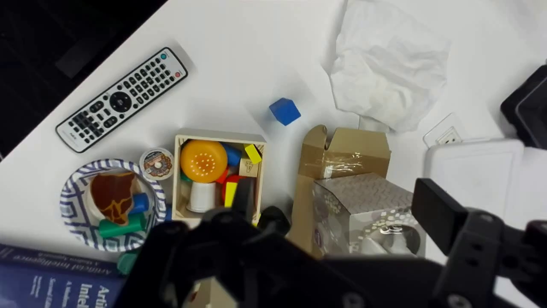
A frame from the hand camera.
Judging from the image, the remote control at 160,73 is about 20 cm long.
